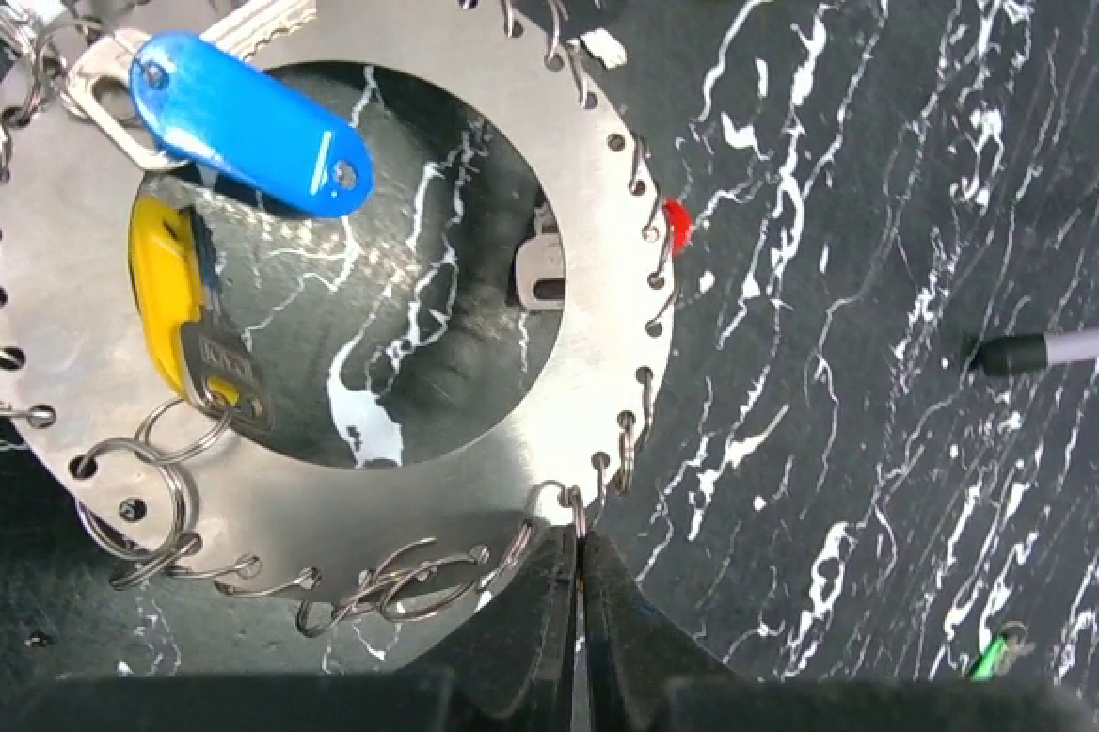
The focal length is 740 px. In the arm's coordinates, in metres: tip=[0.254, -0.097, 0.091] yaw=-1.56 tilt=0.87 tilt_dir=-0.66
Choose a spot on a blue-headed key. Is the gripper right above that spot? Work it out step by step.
Blue-headed key: pixel (254, 123)
Going straight down, the gripper lands at: (579, 547)
Gap right in the image ≈ -0.045 m
Gap up in the image ≈ 0.081 m
Image right, in the arm's axes = (cos(yaw), sin(yaw)) = (cos(-1.56), sin(-1.56)) = (0.011, -1.000)
Image up, in the arm's axes = (-sin(yaw), cos(yaw)) = (1.000, 0.011)
Move = gap right × image right + gap up × image up = -0.045 × (0.011, -1.000) + 0.081 × (1.000, 0.011) = (0.081, 0.046) m
Target = tip + move = (0.254, -0.097) + (0.081, 0.046) = (0.335, -0.051) m
Distance to move = √(0.081² + 0.046²) = 0.093 m
Lined up (within 0.02 m)? 0.093 ≥ 0.02, so no
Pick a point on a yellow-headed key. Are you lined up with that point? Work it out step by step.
Yellow-headed key: pixel (174, 264)
Going straight down, the gripper lands at: (579, 547)
Gap right in the image ≈ -0.060 m
Gap up in the image ≈ 0.056 m
Image right, in the arm's axes = (cos(yaw), sin(yaw)) = (cos(-1.56), sin(-1.56)) = (0.011, -1.000)
Image up, in the arm's axes = (-sin(yaw), cos(yaw)) = (1.000, 0.011)
Move = gap right × image right + gap up × image up = -0.060 × (0.011, -1.000) + 0.056 × (1.000, 0.011) = (0.055, 0.061) m
Target = tip + move = (0.254, -0.097) + (0.055, 0.061) = (0.309, -0.036) m
Distance to move = √(0.055² + 0.061²) = 0.082 m
Lined up (within 0.02 m)? 0.082 ≥ 0.02, so no
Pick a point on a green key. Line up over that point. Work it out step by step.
Green key: pixel (988, 655)
Going straight down, the gripper lands at: (579, 547)
Gap right in the image ≈ 0.339 m
Gap up in the image ≈ -0.157 m
Image right, in the arm's axes = (cos(yaw), sin(yaw)) = (cos(-1.56), sin(-1.56)) = (0.011, -1.000)
Image up, in the arm's axes = (-sin(yaw), cos(yaw)) = (1.000, 0.011)
Move = gap right × image right + gap up × image up = 0.339 × (0.011, -1.000) + (-0.157) × (1.000, 0.011) = (-0.153, -0.341) m
Target = tip + move = (0.254, -0.097) + (-0.153, -0.341) = (0.101, -0.438) m
Distance to move = √((-0.153)² + (-0.341)²) = 0.374 m
Already lined up (within 0.02 m)? 0.374 ≥ 0.02, so no
